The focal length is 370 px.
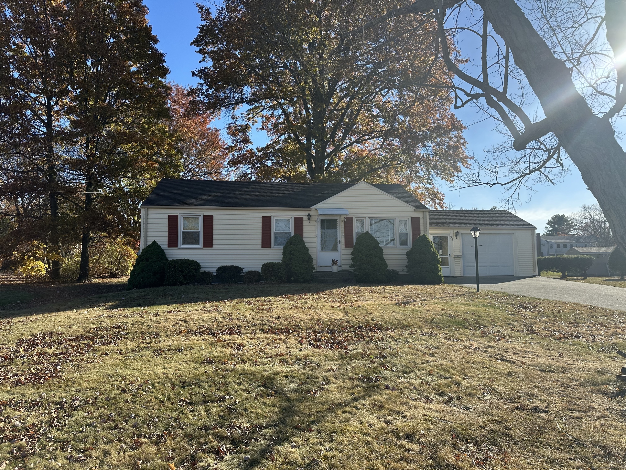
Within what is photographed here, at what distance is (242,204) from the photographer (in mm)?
16000

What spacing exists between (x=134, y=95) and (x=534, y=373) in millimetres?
19529

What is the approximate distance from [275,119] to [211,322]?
20.3 m

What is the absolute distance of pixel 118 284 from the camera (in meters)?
15.9

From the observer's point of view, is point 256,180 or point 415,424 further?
point 256,180

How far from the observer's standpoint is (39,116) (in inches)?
679

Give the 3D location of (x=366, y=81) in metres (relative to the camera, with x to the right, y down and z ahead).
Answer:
(0.97, -2.76, 6.74)

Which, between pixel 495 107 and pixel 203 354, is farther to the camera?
pixel 203 354

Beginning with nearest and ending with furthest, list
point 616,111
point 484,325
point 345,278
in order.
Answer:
point 616,111 → point 484,325 → point 345,278

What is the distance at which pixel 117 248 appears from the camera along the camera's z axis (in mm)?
19344

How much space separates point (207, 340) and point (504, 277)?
643 inches

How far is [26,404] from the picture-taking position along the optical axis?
4.18m

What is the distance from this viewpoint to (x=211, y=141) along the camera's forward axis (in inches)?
1083

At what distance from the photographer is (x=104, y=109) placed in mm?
16875

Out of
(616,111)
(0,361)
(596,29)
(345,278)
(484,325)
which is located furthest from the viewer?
(345,278)

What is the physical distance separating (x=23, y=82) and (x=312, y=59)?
15653mm

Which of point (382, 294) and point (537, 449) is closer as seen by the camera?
point (537, 449)

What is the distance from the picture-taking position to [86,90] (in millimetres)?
17062

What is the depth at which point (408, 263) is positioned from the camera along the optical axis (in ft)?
51.9

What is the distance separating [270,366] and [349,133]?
20684 millimetres

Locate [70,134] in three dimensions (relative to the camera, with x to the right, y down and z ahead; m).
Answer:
(-10.72, -4.42, 16.55)

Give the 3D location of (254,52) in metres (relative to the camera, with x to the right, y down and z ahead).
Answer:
(-2.94, -9.19, 18.89)

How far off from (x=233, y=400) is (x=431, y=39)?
596 centimetres
